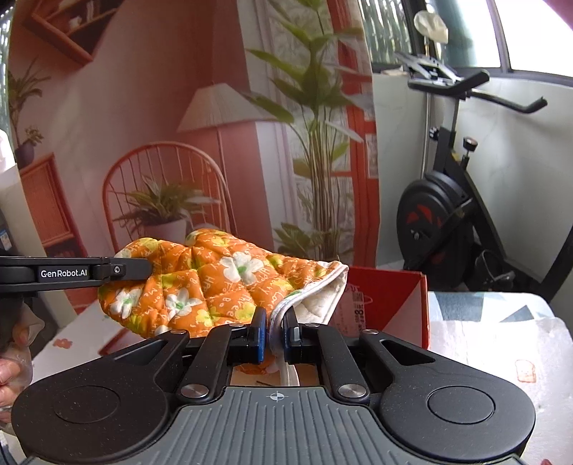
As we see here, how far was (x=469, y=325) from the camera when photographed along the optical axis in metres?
0.339

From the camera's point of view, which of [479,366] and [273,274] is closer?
[273,274]

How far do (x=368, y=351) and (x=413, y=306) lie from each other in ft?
0.743

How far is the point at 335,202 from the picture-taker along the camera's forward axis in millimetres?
855

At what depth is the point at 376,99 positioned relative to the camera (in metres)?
1.024

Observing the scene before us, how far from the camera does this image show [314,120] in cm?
72.9

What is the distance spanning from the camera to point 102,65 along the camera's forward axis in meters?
0.531

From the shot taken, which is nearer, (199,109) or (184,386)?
(184,386)

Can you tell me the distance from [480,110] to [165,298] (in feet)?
4.123

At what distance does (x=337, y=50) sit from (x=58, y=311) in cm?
185.6

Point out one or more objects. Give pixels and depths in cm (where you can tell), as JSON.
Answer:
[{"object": "white printed cloth", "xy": [501, 339]}, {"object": "black exercise bike", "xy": [451, 214], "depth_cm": 78.2}, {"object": "open red cardboard box", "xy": [390, 304], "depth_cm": 31.0}, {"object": "mitt", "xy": [200, 282], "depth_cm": 21.7}]

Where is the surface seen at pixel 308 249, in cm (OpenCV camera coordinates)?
(11.6, -0.2, 91.8)

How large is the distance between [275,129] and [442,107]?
0.912 m

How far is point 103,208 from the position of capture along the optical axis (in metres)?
0.732

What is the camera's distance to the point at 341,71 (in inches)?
26.25

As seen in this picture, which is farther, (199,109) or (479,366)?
(199,109)

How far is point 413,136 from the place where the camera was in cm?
111.8

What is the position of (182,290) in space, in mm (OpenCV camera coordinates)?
(-76, 34, 213)
